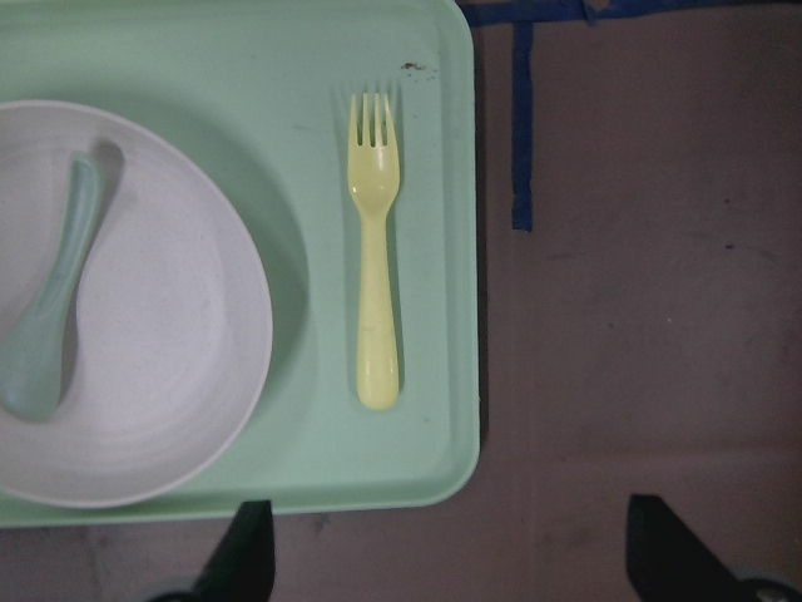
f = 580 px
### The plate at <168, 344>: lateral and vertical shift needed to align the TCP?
Approximately 0.136 m to the left and 0.019 m up.

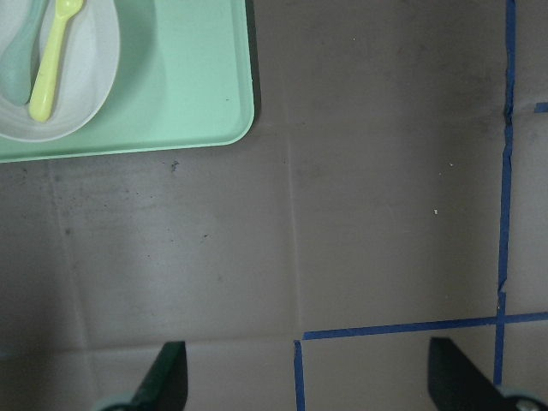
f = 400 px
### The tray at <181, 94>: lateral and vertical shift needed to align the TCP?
Approximately 0.108 m to the left and 0.143 m up.

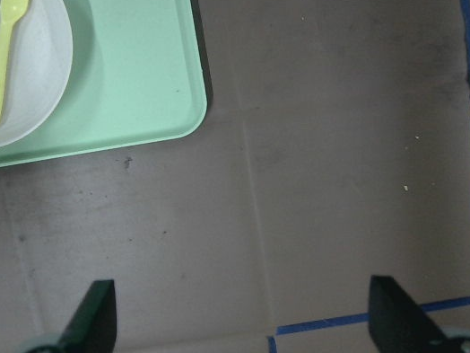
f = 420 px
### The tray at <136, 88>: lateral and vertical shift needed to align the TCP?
Approximately 0.084 m to the left and 0.078 m up.

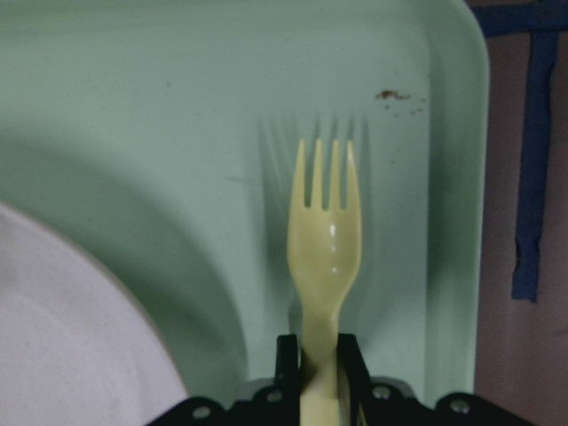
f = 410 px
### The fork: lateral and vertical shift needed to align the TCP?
Approximately 0.002 m to the right and 0.051 m up.

